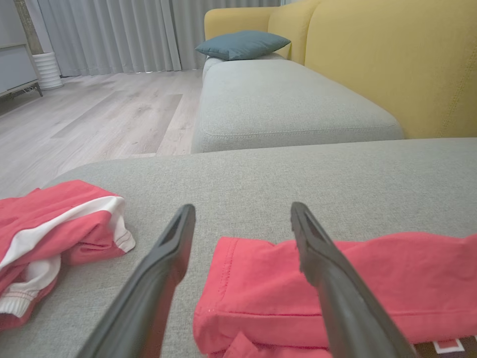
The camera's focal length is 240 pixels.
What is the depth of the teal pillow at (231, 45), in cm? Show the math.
Real size ≈ 63.9 cm
Endpoints: (196, 47), (289, 43)
Size in the image = sqrt((289 - 196)^2 + (47 - 43)^2) = 93 px
Depth = focal length * real size / size in the image = 240 * 63.9 / 93 = 164.9 cm
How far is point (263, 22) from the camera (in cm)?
243.6
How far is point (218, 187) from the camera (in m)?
0.321
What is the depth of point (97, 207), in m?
0.221
